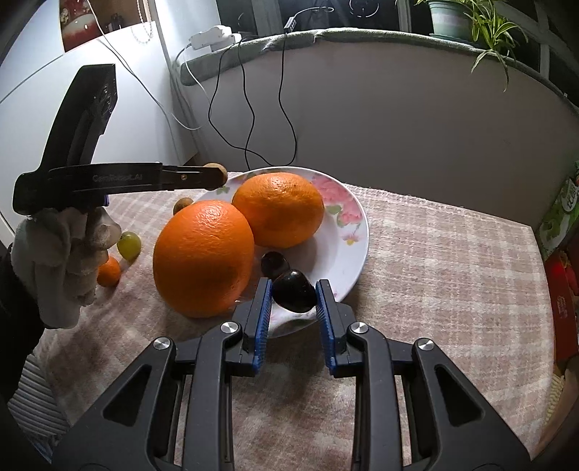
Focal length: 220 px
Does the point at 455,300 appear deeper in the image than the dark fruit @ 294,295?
yes
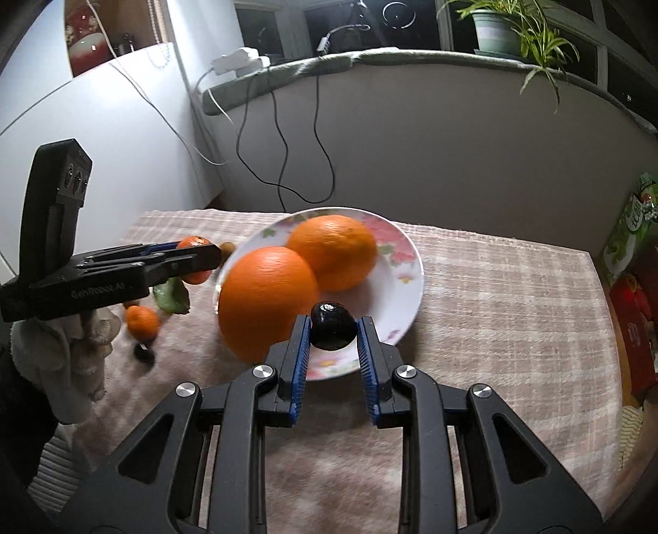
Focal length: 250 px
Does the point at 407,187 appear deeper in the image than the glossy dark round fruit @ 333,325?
yes
